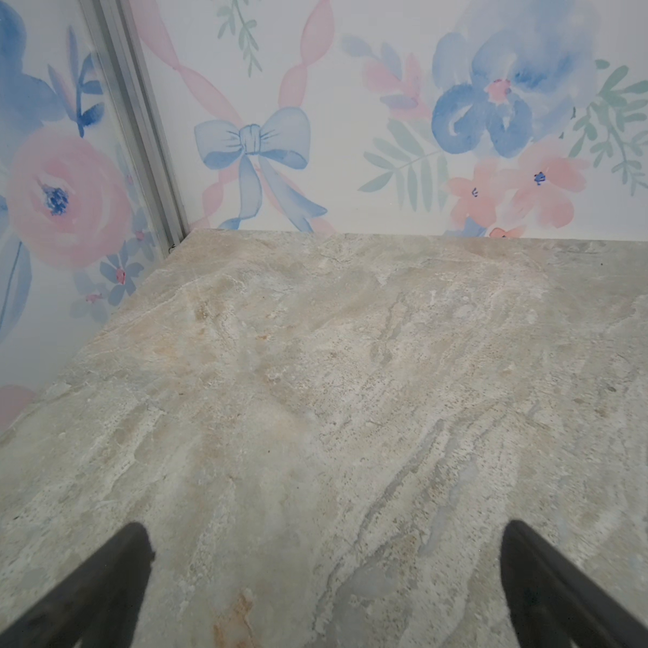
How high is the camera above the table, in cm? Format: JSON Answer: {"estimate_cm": 19.8}
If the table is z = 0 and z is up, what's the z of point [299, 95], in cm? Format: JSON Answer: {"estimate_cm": 13.8}
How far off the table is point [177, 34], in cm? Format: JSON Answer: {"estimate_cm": 19.3}
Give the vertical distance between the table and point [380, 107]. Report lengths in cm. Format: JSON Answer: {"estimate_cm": 12.5}
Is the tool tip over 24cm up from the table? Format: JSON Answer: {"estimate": false}
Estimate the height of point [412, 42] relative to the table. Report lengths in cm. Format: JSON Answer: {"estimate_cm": 17.7}
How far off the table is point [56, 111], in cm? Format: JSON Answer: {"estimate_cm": 14.7}
